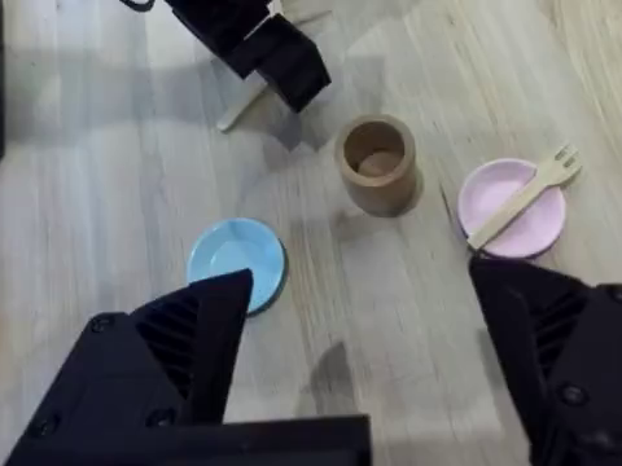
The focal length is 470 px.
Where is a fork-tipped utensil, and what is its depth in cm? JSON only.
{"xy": [524, 198], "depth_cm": 35.6}
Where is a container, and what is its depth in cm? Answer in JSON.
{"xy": [377, 161], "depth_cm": 38.1}
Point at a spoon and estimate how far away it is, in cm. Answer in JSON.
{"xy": [244, 106], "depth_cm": 42.5}
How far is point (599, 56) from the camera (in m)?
0.40
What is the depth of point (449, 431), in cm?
33.0
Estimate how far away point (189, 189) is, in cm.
41.1
